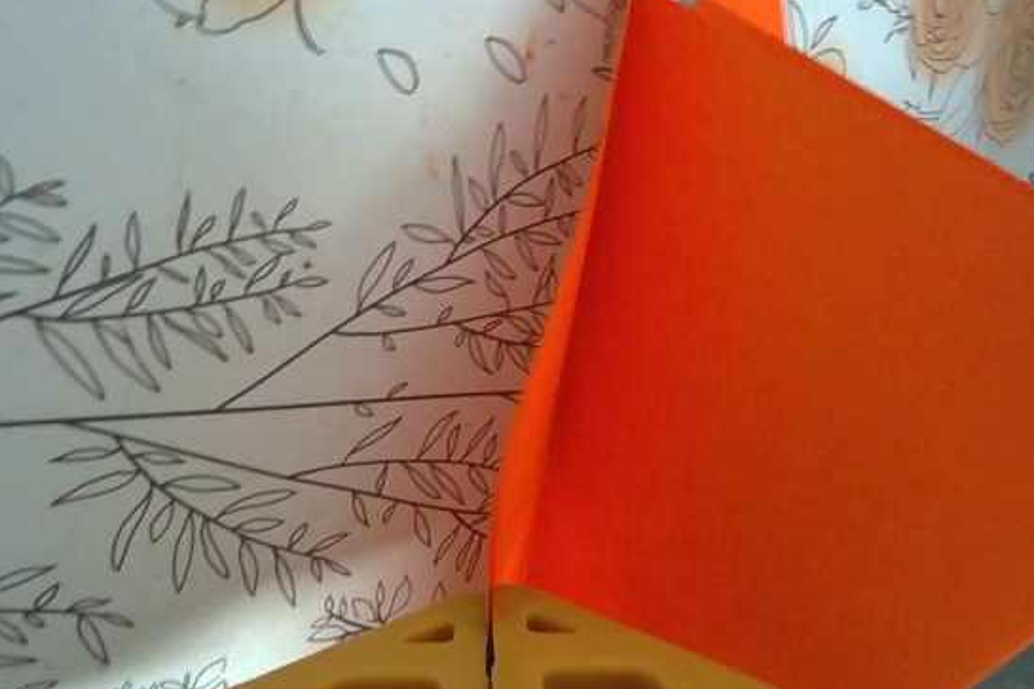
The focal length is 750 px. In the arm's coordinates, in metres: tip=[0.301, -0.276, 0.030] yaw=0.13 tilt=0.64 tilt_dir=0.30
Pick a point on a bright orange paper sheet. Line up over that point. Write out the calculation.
Bright orange paper sheet: pixel (797, 456)
Going straight down, the gripper lands at: (406, 549)
Error right in the picture: about 0.040 m
Error up in the picture: about 0.016 m
Picture right, in the arm's axes = (cos(yaw), sin(yaw)) = (cos(0.13), sin(0.13)) = (0.992, 0.130)
Picture up, in the arm's axes = (-sin(yaw), cos(yaw)) = (-0.130, 0.992)
Move = error right * picture right + error up * picture up = 0.040 * (0.992, 0.130) + 0.016 * (-0.130, 0.992) = (0.038, 0.021) m
Target = tip + move = (0.301, -0.276) + (0.038, 0.021) = (0.339, -0.255) m
Length of the move = sqrt(0.038^2 + 0.021^2) = 0.043 m
Lined up before moving (within 0.02 m)? 0.043 >= 0.02, so no
